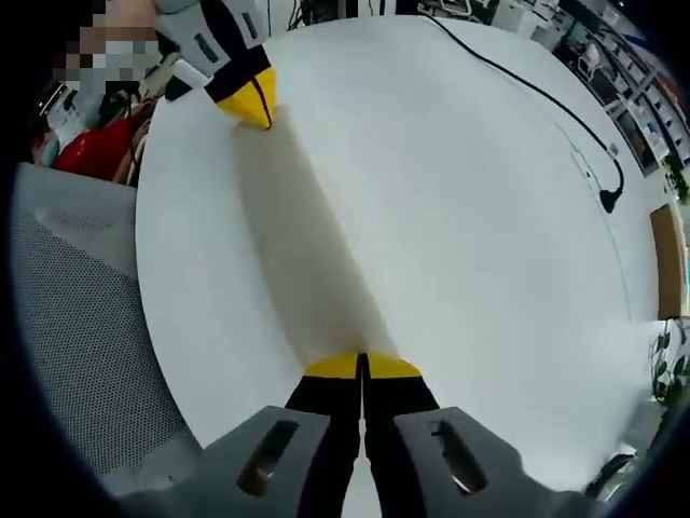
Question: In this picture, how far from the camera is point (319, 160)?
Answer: Looks like 18.4 cm.

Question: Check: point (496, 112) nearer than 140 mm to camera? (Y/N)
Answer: N

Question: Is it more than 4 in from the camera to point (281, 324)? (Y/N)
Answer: Y

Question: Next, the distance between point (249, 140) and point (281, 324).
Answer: Looks like 17.7 cm.

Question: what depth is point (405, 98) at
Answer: I'd say 20.3 cm.

